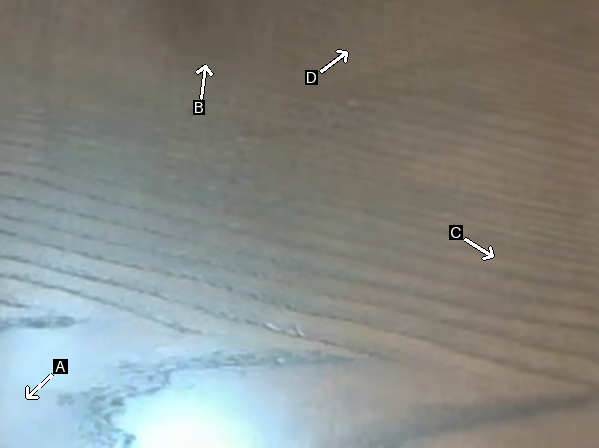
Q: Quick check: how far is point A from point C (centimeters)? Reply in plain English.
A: The estimated distance from point C to point A is 18.7 cm.
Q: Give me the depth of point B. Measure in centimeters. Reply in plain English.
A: From the viewpoint of this photo, point B is 27.8 cm away.
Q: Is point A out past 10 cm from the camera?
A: Yep.
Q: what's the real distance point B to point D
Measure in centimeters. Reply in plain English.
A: The 3D distance between point B and point D comes to 5.4 cm.
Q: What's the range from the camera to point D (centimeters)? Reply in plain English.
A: The depth of point D is 28.6 cm.
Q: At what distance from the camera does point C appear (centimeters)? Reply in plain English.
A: From the lens, point C is about 31.1 cm away.
